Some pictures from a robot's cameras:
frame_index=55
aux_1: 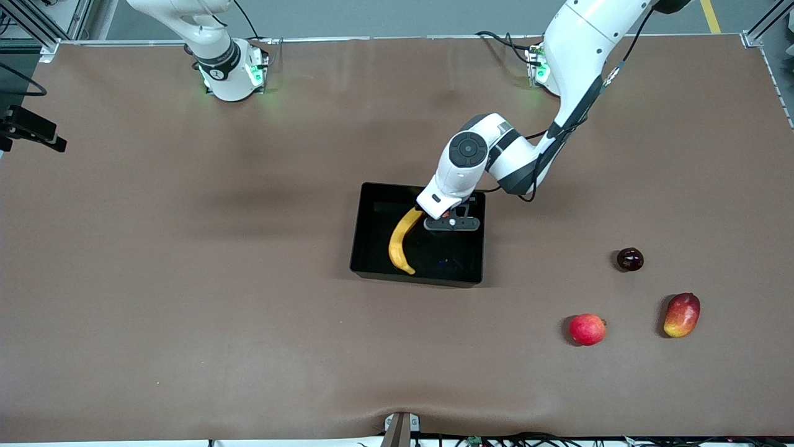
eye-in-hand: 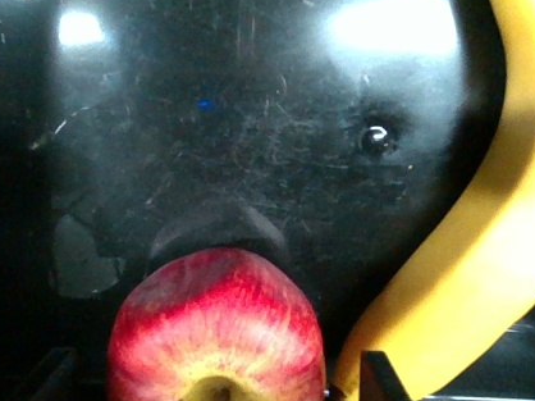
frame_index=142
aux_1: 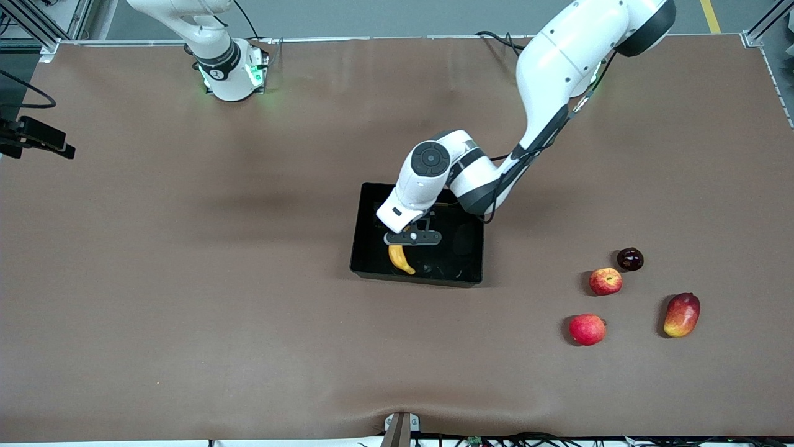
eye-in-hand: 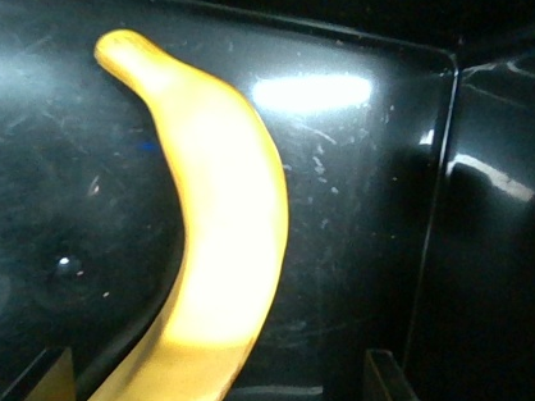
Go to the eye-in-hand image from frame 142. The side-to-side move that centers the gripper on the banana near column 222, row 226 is 0.001 m to the right.
